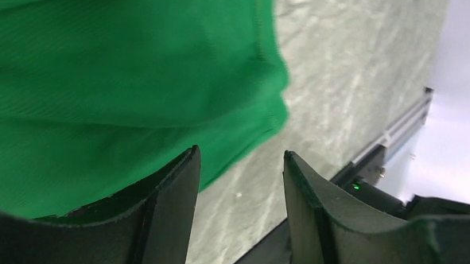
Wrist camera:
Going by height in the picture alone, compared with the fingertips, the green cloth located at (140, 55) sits higher.
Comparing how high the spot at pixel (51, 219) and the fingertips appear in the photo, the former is lower.
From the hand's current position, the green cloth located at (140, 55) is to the left.
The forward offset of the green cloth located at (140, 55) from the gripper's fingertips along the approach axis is 2.7 cm.
